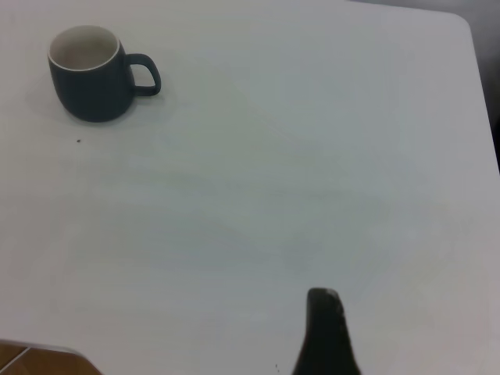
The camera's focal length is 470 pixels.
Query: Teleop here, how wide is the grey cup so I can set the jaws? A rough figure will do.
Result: 4 inches
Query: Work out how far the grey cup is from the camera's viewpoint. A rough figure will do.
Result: 21 inches
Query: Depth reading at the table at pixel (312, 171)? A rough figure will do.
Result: 23 inches
